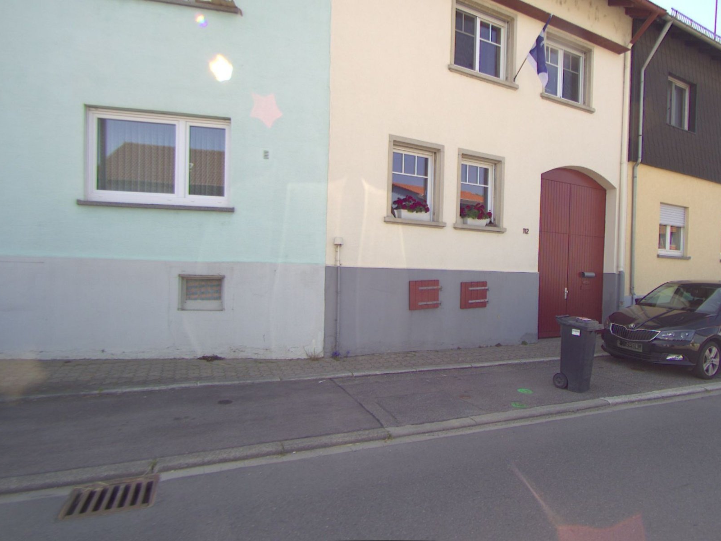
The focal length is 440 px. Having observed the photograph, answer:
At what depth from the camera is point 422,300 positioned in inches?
310

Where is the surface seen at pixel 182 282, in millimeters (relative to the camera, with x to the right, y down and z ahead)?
(-2679, 182, 6908)

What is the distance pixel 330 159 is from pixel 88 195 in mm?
3484

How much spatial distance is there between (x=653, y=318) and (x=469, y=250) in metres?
3.22

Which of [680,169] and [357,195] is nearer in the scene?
[357,195]

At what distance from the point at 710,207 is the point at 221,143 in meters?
13.6

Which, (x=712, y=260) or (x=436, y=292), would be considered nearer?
(x=436, y=292)

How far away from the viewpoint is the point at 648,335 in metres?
6.72

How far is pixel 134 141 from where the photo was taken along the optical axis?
281 inches

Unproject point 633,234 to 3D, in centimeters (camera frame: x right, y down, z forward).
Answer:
(683, -87, 1070)

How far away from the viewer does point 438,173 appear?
26.2ft

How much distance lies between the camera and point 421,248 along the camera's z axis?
7.90 m

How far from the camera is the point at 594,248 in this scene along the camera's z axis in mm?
10473

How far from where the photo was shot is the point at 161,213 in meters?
6.70

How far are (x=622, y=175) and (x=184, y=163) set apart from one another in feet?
31.6

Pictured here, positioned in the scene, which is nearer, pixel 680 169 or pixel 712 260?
pixel 680 169

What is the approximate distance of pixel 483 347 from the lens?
7.47 metres

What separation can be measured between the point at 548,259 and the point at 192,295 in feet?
24.2

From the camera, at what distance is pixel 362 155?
7352 mm

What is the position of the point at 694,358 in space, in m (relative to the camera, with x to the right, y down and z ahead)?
(5.23, 1.32, 6.61)

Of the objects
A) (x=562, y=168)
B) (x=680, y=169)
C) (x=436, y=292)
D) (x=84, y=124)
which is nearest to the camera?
(x=84, y=124)

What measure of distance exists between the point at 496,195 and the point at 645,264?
5.38 meters

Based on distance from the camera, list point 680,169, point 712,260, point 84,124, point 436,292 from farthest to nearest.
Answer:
point 712,260 > point 680,169 > point 436,292 > point 84,124
